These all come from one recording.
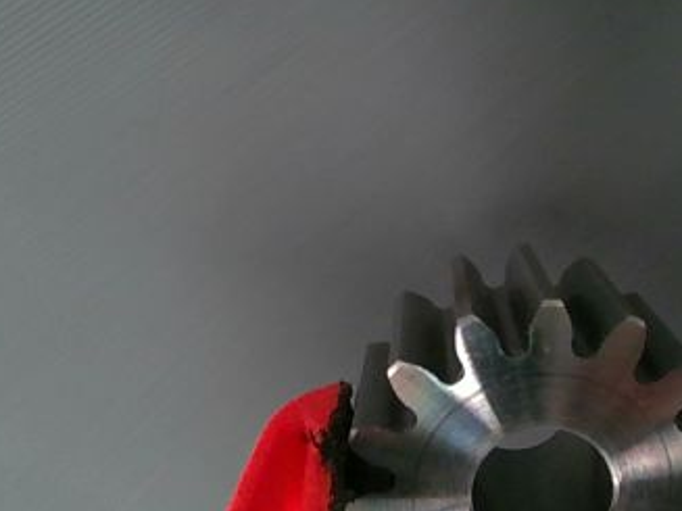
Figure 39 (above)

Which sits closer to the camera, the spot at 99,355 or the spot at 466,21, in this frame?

Of the spot at 99,355 and the spot at 466,21, the shallower in depth is the spot at 466,21.

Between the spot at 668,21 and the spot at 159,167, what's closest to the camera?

Between the spot at 159,167 and the spot at 668,21, the nearer to the camera turns out to be the spot at 668,21.

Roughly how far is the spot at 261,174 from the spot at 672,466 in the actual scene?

The Euclidean distance from the spot at 261,174 to the spot at 672,466 measures 78 mm.

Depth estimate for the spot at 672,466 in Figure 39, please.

Measured from the camera, the spot at 672,466 in Figure 39 is 81 mm away.

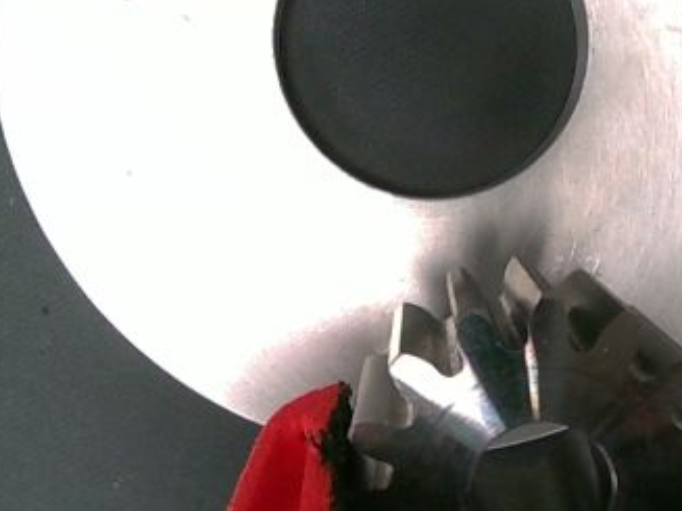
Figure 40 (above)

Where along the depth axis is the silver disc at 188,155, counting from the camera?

The camera's distance to the silver disc at 188,155 comes out to 129 mm.

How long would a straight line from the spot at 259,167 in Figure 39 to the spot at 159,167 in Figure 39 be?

Between the spot at 259,167 in Figure 39 and the spot at 159,167 in Figure 39, the distance is 16 mm.

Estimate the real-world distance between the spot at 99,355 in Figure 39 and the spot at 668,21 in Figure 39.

The actual distance between the spot at 99,355 in Figure 39 and the spot at 668,21 in Figure 39 is close to 109 mm.

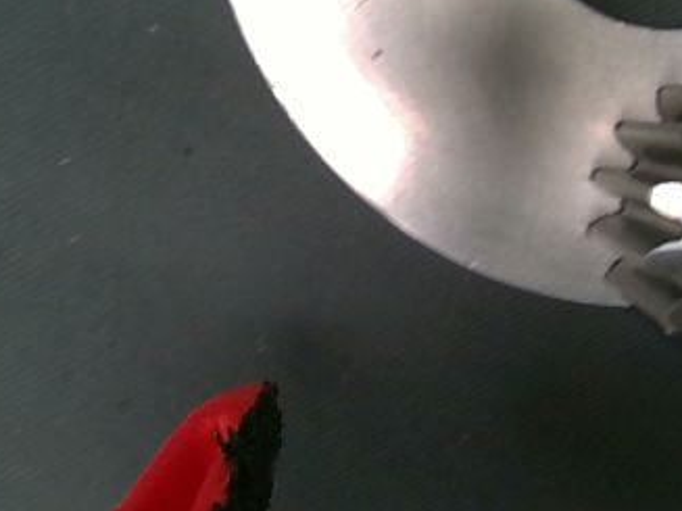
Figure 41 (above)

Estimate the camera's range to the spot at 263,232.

The range from the camera to the spot at 263,232 is 131 mm.

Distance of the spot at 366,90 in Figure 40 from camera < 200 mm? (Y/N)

Y

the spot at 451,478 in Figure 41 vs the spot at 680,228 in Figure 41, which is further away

When the spot at 451,478 in Figure 41 and the spot at 680,228 in Figure 41 are compared by camera distance, the farther is the spot at 451,478 in Figure 41.

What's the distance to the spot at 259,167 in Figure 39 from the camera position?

The spot at 259,167 in Figure 39 appears at a camera distance of 132 mm.

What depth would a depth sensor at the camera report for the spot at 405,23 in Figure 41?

The camera sees the spot at 405,23 in Figure 41 at a depth of 118 mm.

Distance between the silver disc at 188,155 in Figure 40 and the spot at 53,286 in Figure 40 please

The 3D distance between the silver disc at 188,155 in Figure 40 and the spot at 53,286 in Figure 40 comes to 33 mm.

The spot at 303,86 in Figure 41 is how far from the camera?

Looking through the camera, the spot at 303,86 in Figure 41 is about 121 mm away.

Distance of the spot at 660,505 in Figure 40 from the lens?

From the lens, the spot at 660,505 in Figure 40 is about 83 mm away.

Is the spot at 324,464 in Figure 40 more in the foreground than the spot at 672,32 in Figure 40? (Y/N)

Y

